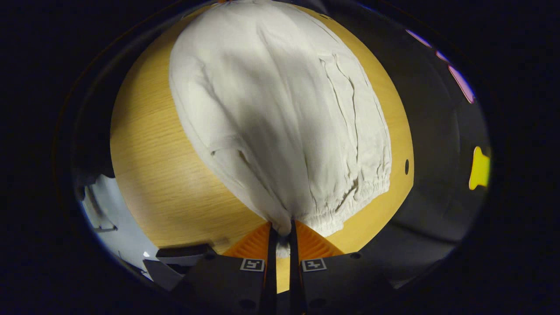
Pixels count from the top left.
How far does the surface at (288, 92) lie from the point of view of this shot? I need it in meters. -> 0.122
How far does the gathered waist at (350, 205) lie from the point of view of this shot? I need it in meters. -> 0.175
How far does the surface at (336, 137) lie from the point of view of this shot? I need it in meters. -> 0.149
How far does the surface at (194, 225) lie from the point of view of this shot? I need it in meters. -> 0.110
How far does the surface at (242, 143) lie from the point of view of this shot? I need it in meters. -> 0.112
